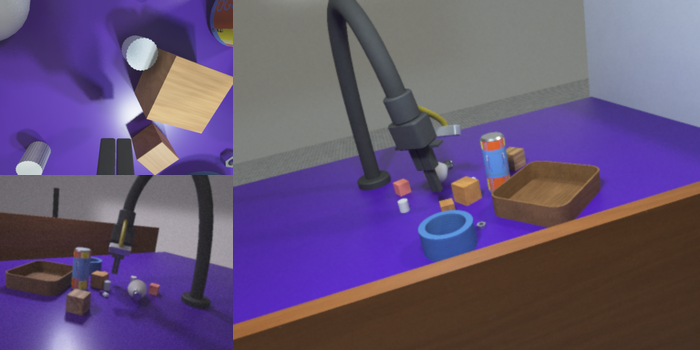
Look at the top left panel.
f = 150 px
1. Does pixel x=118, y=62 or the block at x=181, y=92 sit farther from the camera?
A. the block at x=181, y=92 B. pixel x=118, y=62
B
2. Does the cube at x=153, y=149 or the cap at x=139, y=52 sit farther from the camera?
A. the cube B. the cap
A
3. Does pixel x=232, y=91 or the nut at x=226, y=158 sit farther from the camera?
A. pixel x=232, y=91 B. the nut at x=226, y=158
B
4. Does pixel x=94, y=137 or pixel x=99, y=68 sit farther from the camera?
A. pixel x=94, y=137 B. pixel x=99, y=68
A
